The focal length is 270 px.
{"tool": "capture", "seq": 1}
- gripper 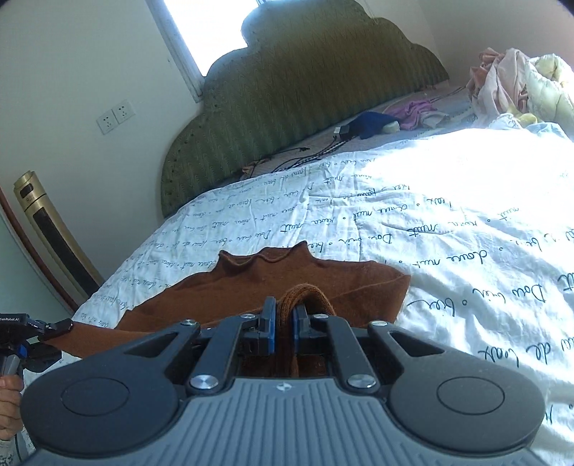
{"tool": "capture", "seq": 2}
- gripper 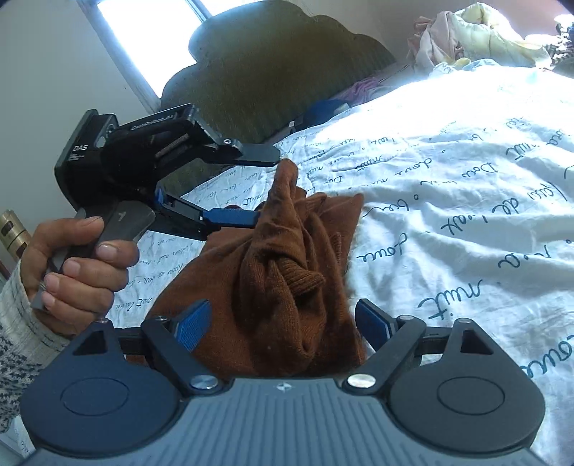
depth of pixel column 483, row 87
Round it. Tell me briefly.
Around 30 centimeters.
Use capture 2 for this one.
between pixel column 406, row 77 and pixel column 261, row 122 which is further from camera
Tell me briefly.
Pixel column 261, row 122.
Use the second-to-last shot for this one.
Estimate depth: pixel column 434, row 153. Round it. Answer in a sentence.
Its depth is about 45 centimeters.
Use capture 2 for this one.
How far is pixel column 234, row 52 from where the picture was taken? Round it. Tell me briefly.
Depth: 113 centimeters.
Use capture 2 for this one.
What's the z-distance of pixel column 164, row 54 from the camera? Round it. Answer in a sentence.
The depth is 105 centimeters.
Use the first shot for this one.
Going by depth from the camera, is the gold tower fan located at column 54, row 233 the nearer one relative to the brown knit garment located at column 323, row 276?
no
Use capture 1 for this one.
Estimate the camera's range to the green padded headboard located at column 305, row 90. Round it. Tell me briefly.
Depth: 118 centimeters.
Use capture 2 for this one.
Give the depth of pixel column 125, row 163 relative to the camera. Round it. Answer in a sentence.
I'd say 16 centimeters.
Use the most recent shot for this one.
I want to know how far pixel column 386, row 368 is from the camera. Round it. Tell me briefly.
Roughly 6 centimeters from the viewpoint.
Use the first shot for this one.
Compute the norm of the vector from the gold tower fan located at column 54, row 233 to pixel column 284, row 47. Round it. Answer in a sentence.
It's about 133 centimeters.
